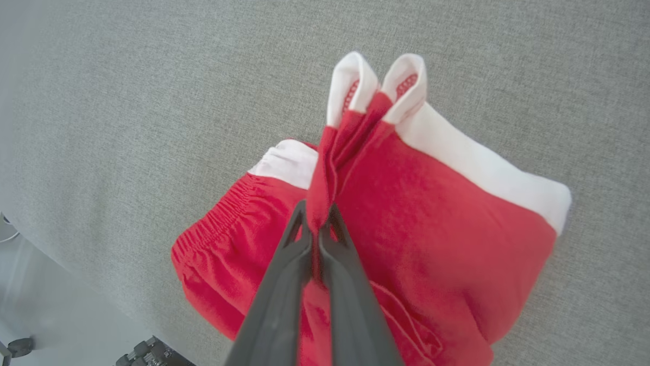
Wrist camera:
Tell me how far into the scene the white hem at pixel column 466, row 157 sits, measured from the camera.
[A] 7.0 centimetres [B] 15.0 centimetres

B

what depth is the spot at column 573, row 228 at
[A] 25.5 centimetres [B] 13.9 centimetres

B

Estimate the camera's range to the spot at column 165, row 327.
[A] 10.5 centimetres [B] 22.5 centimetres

B

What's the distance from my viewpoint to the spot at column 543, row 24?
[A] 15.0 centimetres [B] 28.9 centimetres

A

